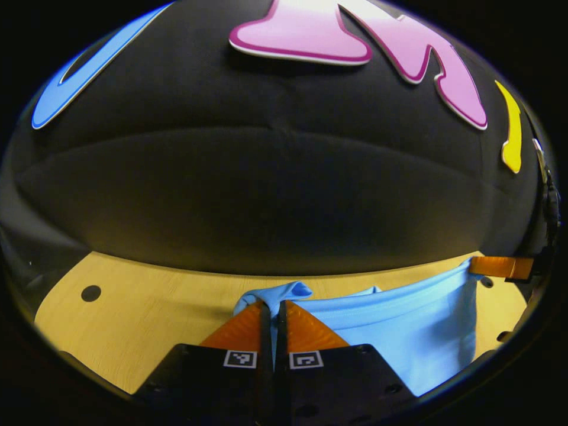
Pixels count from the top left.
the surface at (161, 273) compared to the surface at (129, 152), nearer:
The surface at (129, 152)
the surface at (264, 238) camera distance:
0.231 m
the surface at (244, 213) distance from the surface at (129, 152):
0.155 m
